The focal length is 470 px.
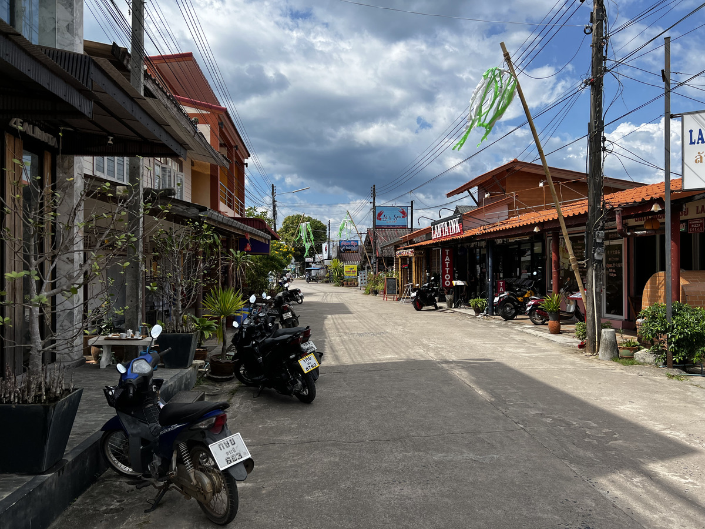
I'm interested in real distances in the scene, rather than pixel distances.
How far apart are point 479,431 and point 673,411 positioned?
248 centimetres

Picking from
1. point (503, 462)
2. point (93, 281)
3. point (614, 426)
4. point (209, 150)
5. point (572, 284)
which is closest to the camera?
point (503, 462)

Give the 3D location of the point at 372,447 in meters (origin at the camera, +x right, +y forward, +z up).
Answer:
(0.18, 4.32, -1.67)

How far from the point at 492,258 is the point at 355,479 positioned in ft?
43.6

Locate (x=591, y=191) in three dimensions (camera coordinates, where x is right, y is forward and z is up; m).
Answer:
(4.58, 9.07, 1.40)

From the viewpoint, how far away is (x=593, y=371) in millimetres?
7535

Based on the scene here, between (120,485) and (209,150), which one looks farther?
(209,150)

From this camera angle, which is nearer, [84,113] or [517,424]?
[84,113]

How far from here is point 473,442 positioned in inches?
173

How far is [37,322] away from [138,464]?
1252 millimetres

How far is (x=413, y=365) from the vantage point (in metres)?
7.95

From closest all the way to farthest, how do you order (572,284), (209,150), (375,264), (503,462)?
(503,462)
(209,150)
(572,284)
(375,264)

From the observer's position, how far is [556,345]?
33.1 feet

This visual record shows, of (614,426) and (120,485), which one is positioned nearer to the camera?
(120,485)

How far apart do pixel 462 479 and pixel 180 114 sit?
9122 mm

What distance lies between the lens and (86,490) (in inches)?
140

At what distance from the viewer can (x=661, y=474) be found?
12.2 ft

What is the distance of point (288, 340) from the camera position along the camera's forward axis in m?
5.91

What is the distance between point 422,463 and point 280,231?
6106cm

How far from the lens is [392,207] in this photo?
41719 mm

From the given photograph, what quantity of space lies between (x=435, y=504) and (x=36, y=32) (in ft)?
23.4

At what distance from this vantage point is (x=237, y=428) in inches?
196

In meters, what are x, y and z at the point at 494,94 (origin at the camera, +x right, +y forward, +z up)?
(2.75, 9.14, 3.28)
